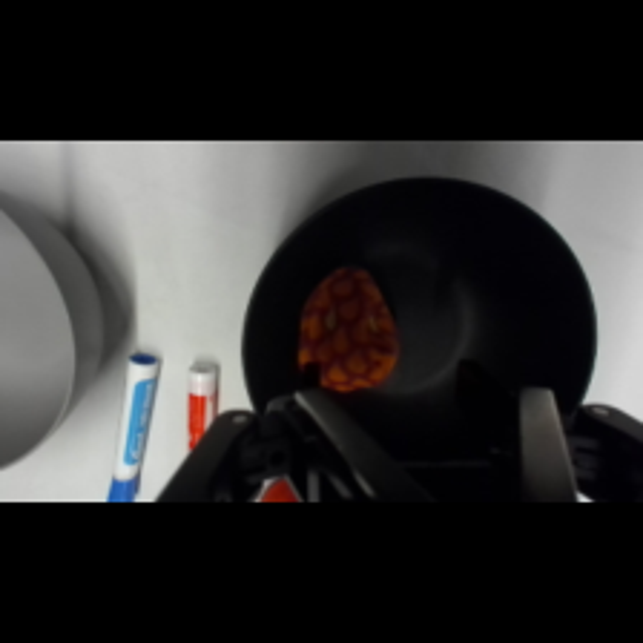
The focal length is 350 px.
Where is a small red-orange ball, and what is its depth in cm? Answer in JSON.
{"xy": [348, 331], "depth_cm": 20.3}
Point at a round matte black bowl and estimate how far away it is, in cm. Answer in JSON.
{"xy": [552, 274], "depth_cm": 17.4}
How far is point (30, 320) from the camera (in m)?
0.239
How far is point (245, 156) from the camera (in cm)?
21.2
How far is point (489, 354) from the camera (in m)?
0.225
